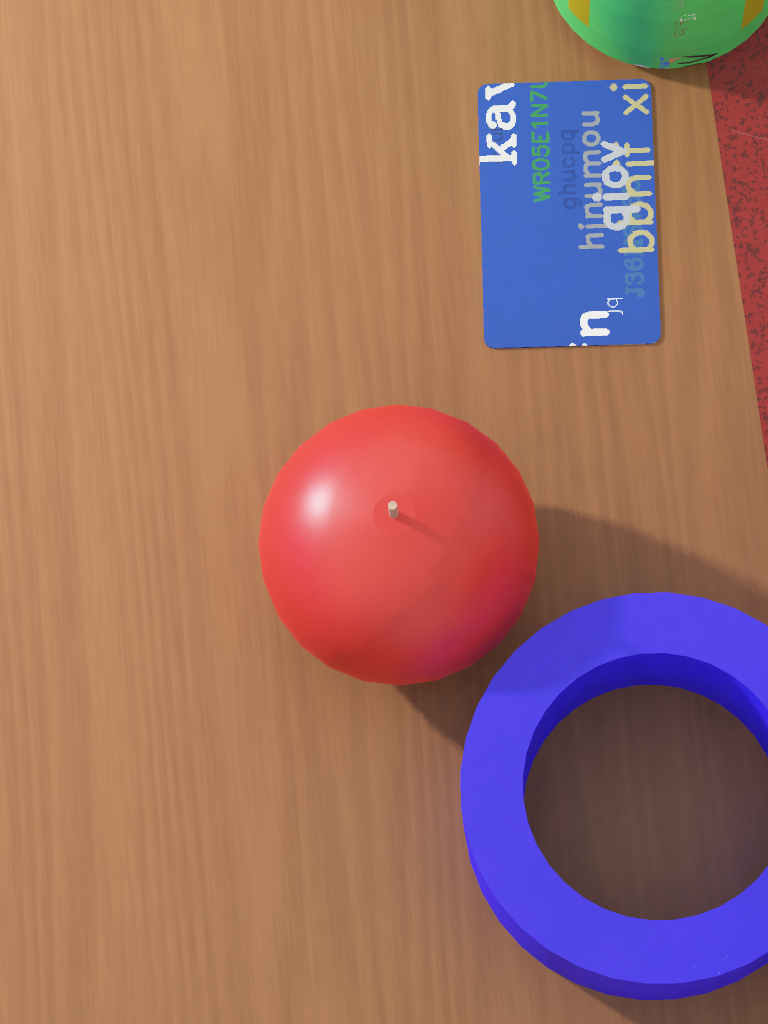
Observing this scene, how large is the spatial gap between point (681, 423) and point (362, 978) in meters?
0.193

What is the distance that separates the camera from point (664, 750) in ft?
3.212

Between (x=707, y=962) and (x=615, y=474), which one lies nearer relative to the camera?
(x=707, y=962)

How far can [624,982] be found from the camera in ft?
3.024

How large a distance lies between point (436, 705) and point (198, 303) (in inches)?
5.75

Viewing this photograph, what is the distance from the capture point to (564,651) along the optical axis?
0.939 m

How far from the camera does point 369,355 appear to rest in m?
1.012

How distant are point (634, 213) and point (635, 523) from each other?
0.098 metres

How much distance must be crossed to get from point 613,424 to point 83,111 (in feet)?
0.637

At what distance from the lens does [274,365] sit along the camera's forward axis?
101.3cm

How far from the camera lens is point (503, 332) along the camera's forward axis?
1.011 m

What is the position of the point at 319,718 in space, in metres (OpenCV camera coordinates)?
(-0.019, 0.062, 0.986)

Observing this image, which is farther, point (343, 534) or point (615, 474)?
point (615, 474)

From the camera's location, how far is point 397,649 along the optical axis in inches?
36.65

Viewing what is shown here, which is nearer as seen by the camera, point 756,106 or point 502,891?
point 502,891

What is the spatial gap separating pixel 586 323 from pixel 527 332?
0.018m

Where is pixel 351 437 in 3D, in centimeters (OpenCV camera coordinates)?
(-0.9, -2.1, 93.7)

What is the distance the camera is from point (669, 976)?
915 mm

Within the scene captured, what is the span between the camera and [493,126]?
1.027 meters

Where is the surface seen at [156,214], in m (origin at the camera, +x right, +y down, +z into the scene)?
(-0.071, -0.092, 1.026)

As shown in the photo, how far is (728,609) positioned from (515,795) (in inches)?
3.18
